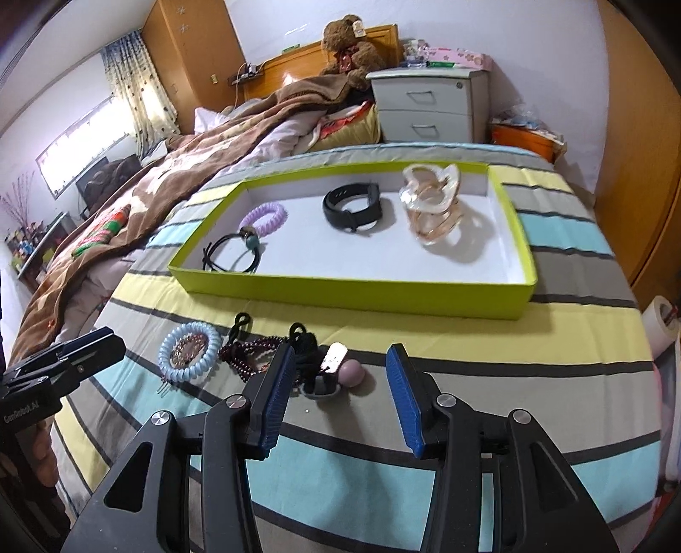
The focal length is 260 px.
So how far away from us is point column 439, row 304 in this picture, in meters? 0.140 meters.
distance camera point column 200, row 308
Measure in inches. 8.1 inches.
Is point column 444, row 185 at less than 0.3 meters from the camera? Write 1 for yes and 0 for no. 1
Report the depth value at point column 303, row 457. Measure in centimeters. 11.4 centimeters.
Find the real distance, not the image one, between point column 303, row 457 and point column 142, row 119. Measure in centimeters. 298.7 centimeters.
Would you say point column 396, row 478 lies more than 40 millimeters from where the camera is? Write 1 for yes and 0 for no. 1
